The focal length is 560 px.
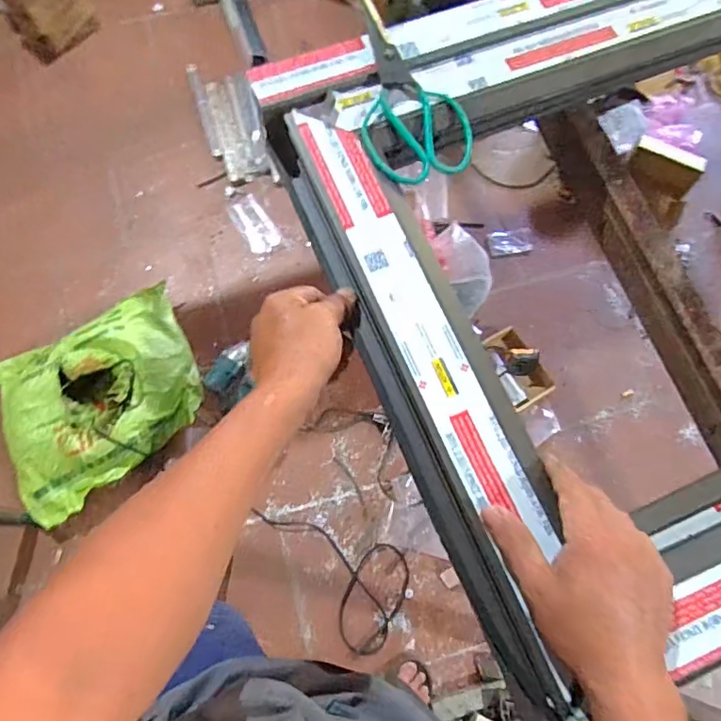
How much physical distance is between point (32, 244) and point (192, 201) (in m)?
0.448

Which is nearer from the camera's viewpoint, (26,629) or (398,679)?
(26,629)

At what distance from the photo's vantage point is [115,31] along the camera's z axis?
1842 millimetres

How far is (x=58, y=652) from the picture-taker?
0.834 feet

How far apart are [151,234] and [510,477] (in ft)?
4.505

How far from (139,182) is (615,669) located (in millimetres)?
1617

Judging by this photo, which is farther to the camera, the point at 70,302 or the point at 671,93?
the point at 671,93

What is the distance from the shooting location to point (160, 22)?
6.165 feet

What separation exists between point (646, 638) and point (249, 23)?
1945 mm

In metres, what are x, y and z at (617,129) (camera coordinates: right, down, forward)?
(0.740, -0.662, 1.642)

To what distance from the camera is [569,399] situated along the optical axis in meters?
1.430

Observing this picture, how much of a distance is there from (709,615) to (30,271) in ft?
5.375

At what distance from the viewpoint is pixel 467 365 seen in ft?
1.468

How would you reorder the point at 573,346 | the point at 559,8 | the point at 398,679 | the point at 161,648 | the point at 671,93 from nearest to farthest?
1. the point at 161,648
2. the point at 559,8
3. the point at 398,679
4. the point at 573,346
5. the point at 671,93

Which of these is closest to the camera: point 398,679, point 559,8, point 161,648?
point 161,648

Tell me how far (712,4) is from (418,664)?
1199 millimetres

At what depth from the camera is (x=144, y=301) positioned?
1.366 m

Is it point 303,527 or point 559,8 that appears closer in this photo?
point 559,8

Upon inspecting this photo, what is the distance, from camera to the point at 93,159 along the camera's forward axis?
1.621 meters

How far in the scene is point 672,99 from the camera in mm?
1659

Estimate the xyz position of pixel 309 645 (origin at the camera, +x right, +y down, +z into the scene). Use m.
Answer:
(-0.110, 0.614, 1.183)

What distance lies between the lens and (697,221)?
1.533 m

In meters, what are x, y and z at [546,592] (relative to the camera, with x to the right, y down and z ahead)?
(0.121, 0.151, 0.360)
